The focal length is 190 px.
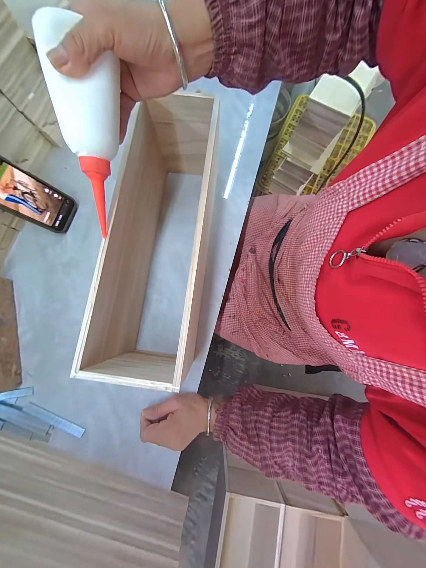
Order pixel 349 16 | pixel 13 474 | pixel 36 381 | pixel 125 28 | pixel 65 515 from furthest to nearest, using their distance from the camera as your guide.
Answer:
pixel 36 381
pixel 13 474
pixel 65 515
pixel 349 16
pixel 125 28

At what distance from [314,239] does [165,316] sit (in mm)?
289

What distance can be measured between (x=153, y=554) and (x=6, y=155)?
2.214ft

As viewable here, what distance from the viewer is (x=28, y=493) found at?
0.261 m

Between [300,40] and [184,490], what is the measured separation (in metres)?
1.435

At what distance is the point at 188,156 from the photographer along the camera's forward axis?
15.00 inches

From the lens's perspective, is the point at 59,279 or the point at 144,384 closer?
the point at 144,384

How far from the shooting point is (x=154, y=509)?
28.4cm

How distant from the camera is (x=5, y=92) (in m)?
0.333

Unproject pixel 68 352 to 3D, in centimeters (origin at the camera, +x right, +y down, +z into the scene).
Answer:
(-27.6, 13.1, 36.7)

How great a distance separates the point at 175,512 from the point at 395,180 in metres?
0.490

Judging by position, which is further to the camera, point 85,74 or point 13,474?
point 13,474

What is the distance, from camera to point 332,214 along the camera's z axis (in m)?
0.210

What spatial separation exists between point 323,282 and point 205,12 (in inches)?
10.77

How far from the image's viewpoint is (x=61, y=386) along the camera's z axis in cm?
35.5

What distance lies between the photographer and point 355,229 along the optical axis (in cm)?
18.9

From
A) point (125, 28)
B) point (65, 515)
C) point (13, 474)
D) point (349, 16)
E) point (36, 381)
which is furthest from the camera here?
point (36, 381)

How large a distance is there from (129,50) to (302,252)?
0.269 metres

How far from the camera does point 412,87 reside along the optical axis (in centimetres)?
17.4

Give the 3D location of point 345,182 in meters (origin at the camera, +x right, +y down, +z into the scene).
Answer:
(0.135, -0.104, 0.196)

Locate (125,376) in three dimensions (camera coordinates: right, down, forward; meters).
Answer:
(-0.097, 0.102, 0.214)

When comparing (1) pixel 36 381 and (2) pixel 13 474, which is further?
(1) pixel 36 381

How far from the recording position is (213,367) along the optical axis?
3.304 feet
